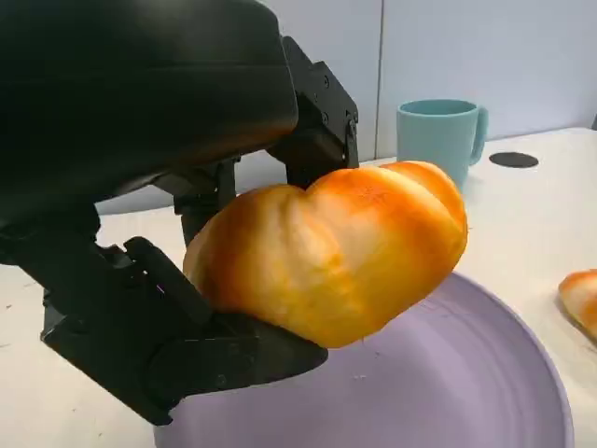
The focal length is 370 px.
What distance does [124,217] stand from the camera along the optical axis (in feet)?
1.484

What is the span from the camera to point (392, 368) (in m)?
0.226

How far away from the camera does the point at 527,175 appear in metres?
0.482

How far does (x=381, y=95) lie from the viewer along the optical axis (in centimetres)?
50.6

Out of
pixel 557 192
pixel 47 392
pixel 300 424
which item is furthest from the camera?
pixel 557 192

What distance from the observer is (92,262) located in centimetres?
7.6

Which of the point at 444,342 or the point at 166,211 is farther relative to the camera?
the point at 166,211

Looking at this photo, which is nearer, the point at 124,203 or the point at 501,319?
the point at 501,319

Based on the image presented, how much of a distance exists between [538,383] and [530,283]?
0.388 ft

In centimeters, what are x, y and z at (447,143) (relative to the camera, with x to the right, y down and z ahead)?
(15.3, -8.8, 39.1)

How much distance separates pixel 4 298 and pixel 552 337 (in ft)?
1.436

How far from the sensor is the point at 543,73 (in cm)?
55.2

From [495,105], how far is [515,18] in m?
0.124

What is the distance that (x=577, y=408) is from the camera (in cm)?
19.7

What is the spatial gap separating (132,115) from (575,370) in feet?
0.883

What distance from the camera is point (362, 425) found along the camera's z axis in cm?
19.6

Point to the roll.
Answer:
[337,252]

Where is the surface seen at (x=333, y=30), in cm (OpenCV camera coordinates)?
(3.6, -23.6, 43.9)
